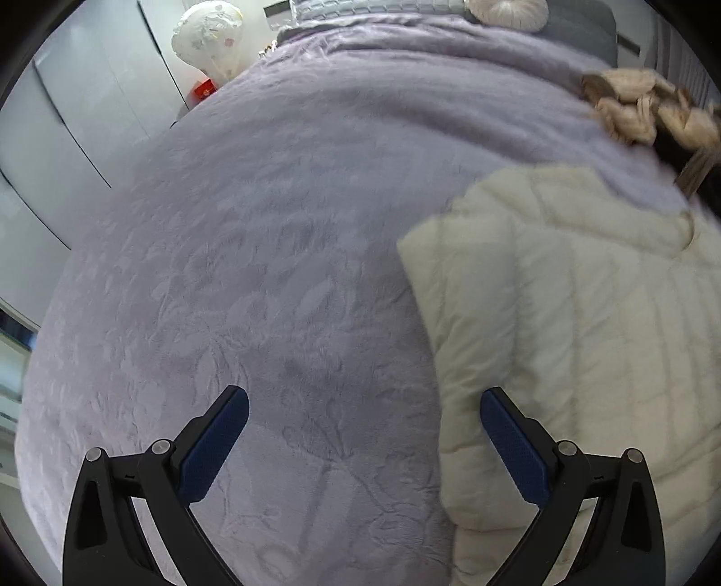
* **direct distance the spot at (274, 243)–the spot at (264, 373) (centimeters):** 10.2
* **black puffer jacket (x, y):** not in the image
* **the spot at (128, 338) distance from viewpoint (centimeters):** 18.6
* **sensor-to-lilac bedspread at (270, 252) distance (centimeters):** 20.2
